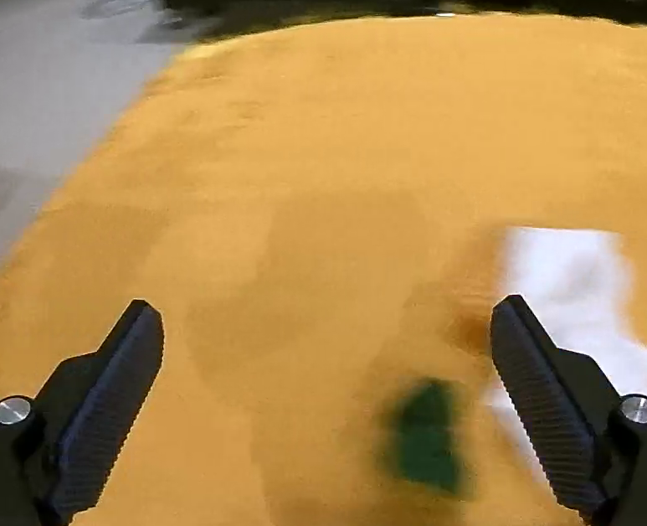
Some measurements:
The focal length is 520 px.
Q: Which of the spot at pixel (276, 400) and the spot at pixel (520, 86) is at the greater distance from the camera?
A: The spot at pixel (520, 86) is more distant.
Q: The spot at pixel (586, 85) vs the spot at pixel (246, 327), which is nearer the lens?
A: the spot at pixel (246, 327)
Q: For this image, is the spot at pixel (89, 393) less than 200 millimetres away from the camera?
A: yes
Q: From where this photo was taken, how far away is the spot at pixel (497, 522)?
A: It's 206 millimetres away.
